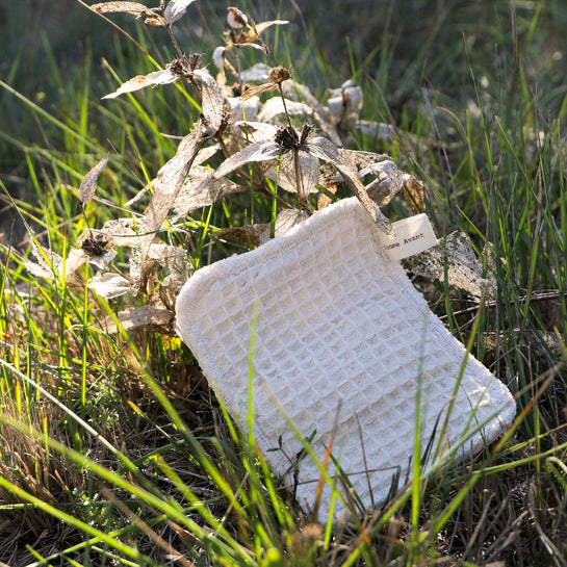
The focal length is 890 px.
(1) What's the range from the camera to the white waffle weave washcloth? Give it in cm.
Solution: 42.9 cm
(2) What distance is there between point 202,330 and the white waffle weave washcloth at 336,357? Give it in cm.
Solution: 6.6 cm
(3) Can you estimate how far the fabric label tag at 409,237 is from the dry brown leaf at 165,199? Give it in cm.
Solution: 12.5 cm
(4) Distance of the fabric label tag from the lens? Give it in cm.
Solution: 45.4 cm
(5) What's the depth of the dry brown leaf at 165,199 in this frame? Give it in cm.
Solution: 42.5 cm
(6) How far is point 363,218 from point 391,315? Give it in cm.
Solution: 5.1 cm
